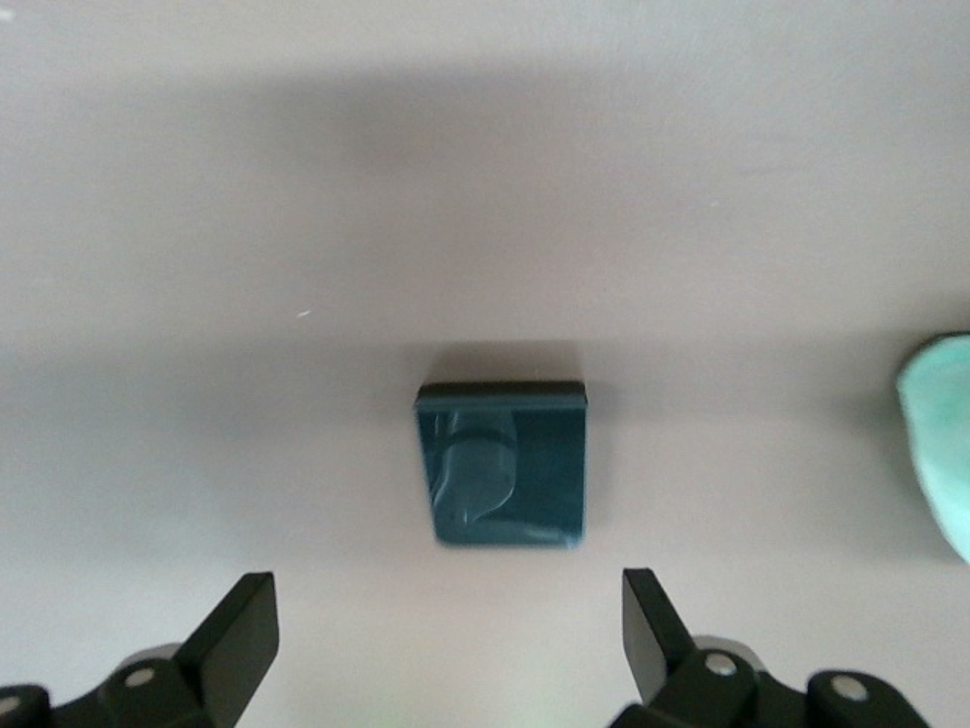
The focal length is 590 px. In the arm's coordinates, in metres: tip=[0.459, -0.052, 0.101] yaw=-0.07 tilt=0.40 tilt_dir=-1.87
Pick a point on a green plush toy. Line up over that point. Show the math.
Green plush toy: pixel (934, 378)
Where the gripper would land: (480, 411)
Offset right in the image ≈ 0.168 m
Offset up in the image ≈ 0.024 m
Image right, in the arm's axes = (cos(yaw), sin(yaw)) = (cos(-0.07), sin(-0.07)) = (0.998, -0.070)
Image up, in the arm's axes = (-sin(yaw), cos(yaw)) = (0.070, 0.998)
Move = offset right × image right + offset up × image up = 0.168 × (0.998, -0.070) + 0.024 × (0.070, 0.998) = (0.169, 0.012) m
New position = tip + move = (0.459, -0.052) + (0.169, 0.012) = (0.628, -0.040) m
Length of the move = √(0.169² + 0.012²) = 0.169 m
Lined up already (within 0.02 m)? 0.169 ≥ 0.02, so no
